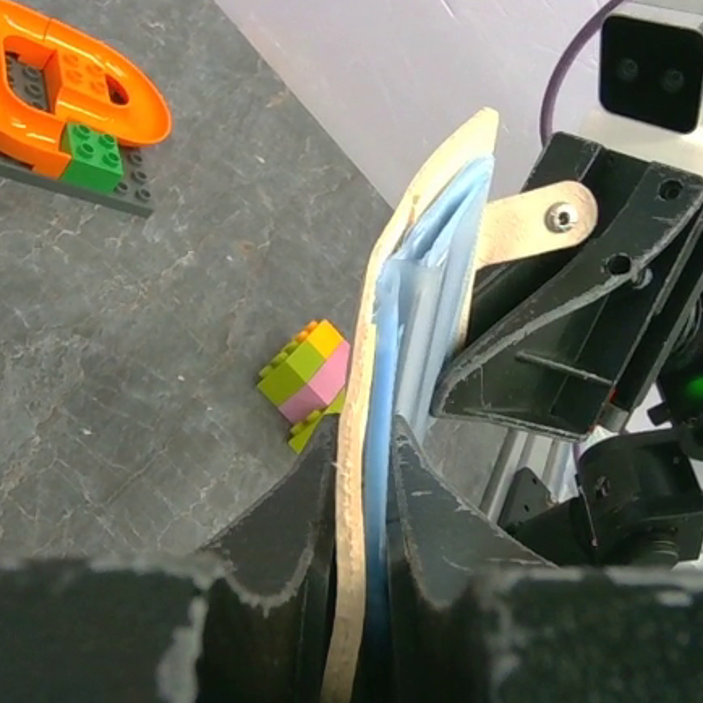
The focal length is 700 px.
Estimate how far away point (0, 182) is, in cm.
38.8
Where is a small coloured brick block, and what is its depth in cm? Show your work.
Position in the image: (93, 170)
Edges: (83, 187), (99, 132)
Size in the image = sqrt((99 - 83)^2 + (187 - 132)^2) = 57 px
Real size: about 3.5 cm
Depth = focal length * real size / size in the image = 700 * 3.5 / 57 = 43.0 cm
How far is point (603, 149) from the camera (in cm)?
25.5
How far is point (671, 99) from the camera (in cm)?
25.5
